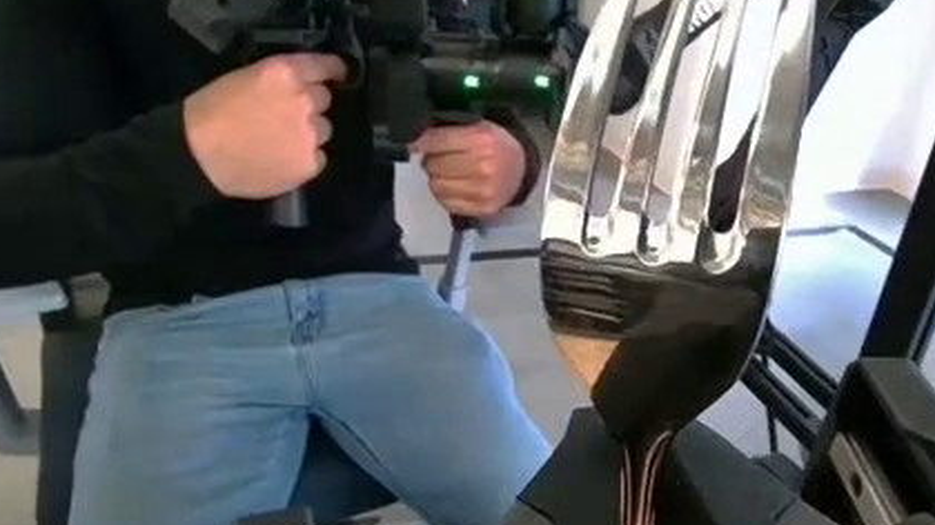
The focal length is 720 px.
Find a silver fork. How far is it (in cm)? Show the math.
Pixel: (655, 283)
Opposite edges: (541, 284), (763, 323)
Apparent size = √((763 - 541)² + (323 - 284)²) = 225 px
Physical size ≈ 2.5 cm
Depth = focal length × physical size / apparent size = 720 × 2.5 / 225 = 8.0 cm
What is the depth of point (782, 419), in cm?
66.9
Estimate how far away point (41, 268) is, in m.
0.56
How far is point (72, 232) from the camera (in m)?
0.54
